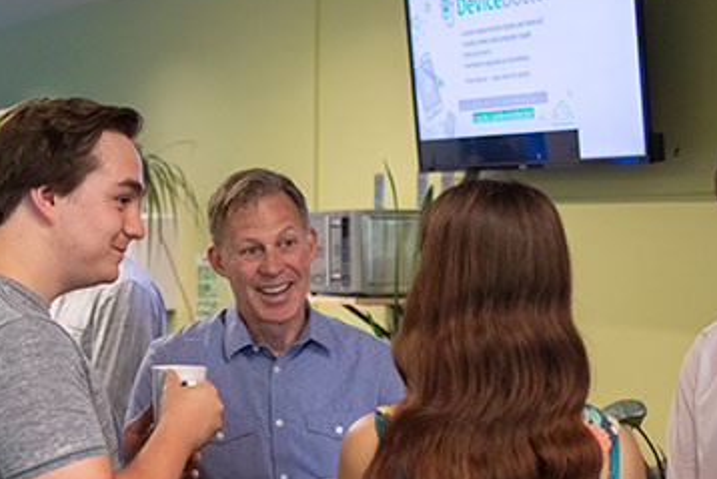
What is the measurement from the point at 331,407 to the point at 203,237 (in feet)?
13.7

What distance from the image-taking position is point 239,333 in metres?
2.71

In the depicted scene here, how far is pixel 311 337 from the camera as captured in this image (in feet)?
8.86

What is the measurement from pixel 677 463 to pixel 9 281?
58.4 inches

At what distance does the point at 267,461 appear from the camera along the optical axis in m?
2.63

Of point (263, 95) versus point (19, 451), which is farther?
point (263, 95)

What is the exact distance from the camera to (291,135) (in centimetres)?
609

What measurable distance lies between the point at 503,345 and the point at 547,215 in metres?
0.17

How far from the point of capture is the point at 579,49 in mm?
4376

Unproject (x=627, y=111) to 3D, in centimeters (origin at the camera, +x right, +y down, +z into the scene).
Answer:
(75, -35, 426)

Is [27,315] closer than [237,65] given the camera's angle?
Yes

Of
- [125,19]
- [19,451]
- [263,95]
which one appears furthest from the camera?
[125,19]

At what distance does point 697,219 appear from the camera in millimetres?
4250

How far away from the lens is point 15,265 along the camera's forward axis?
1.81m

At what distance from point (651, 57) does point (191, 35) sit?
297 cm

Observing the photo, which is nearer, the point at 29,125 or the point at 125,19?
the point at 29,125

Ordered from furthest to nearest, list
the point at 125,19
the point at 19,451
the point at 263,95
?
the point at 125,19
the point at 263,95
the point at 19,451

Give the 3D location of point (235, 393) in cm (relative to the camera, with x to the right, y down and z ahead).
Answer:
(-22, 28, 267)

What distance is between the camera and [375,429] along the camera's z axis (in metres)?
1.83

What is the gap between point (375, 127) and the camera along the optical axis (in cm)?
555

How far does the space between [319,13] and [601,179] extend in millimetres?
1755

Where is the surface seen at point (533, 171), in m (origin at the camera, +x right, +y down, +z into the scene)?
(0.56, -0.22, 4.87)

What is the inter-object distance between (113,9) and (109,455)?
19.8 ft
